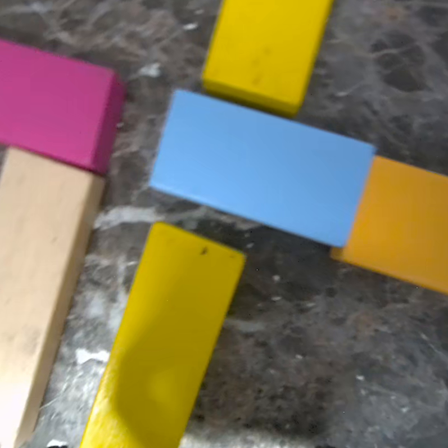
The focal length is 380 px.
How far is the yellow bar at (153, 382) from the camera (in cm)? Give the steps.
Actual span ≈ 2.9 cm
Endpoints: (106, 366), (195, 397)
Span in the image = √((195 - 106)² + (397 - 366)²) = 94 px
Depth = focal length · actual span / span in the image = 380 · 2.9 / 94 = 11.7 cm
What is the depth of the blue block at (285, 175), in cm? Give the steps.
Actual span ≈ 6.0 cm
Endpoints: (162, 138), (360, 198)
Span in the image = √((360 - 162)² + (198 - 138)²) = 207 px
Depth = focal length · actual span / span in the image = 380 · 6.0 / 207 = 11.0 cm
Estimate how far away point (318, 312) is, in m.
0.125
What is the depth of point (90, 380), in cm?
13.5
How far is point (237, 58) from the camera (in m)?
0.110
